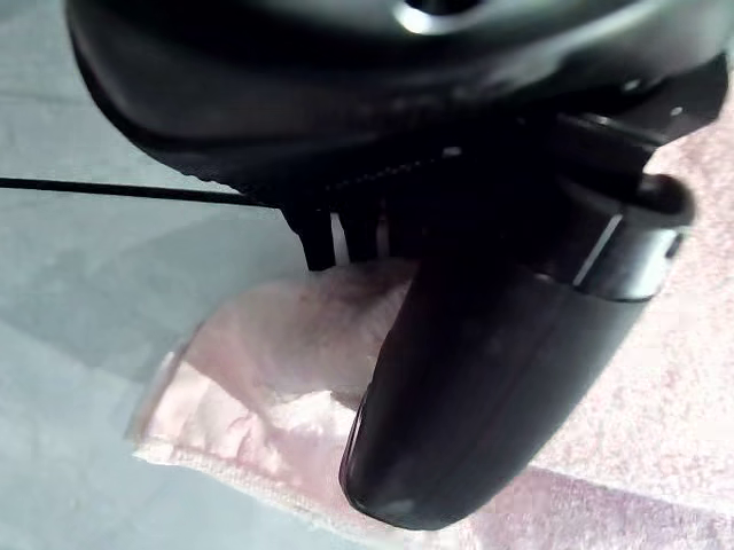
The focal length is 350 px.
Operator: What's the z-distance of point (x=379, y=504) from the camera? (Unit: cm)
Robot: 8.0cm.
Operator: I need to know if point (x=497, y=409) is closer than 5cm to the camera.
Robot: No.
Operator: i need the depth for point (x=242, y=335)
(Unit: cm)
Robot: 14.0cm.
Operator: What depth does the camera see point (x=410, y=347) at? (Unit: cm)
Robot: 7.3cm.
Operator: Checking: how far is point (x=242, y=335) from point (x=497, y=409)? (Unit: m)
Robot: 0.107m.
